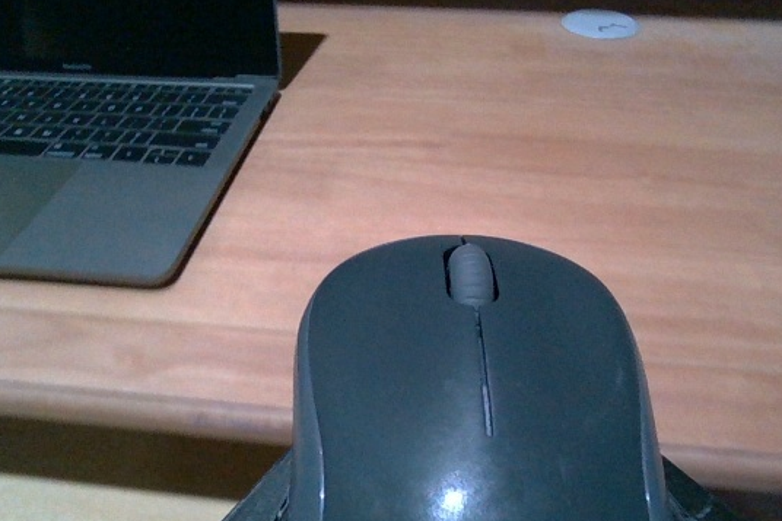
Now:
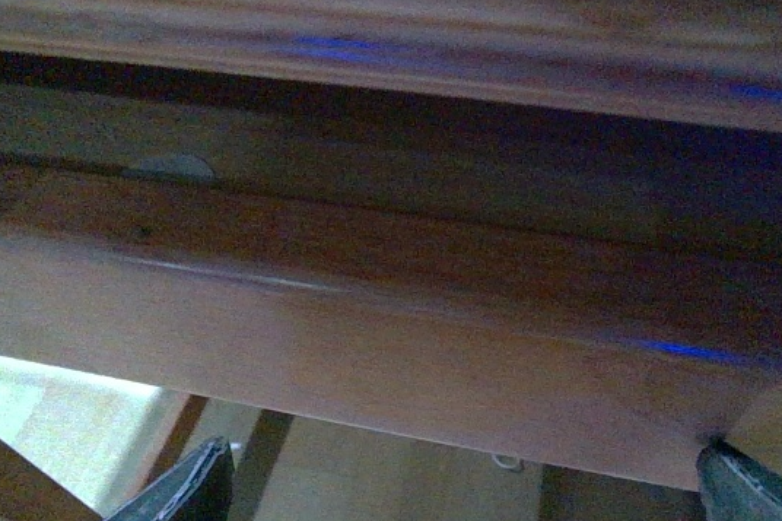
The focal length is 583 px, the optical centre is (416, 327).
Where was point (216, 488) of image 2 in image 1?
on the gripper
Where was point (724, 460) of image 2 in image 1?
on the gripper
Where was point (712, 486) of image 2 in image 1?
on the gripper
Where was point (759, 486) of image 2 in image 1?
on the gripper
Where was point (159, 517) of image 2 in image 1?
on the gripper
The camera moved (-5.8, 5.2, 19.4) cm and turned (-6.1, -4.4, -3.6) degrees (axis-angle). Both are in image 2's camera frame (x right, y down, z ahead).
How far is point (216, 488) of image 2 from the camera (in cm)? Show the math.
Same point in image 1: it moves with the camera, so can't triangulate
Estimated depth ≈ 9.2 cm
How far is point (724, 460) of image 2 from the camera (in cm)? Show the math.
Same point in image 1: it moves with the camera, so can't triangulate
Estimated depth ≈ 9.4 cm
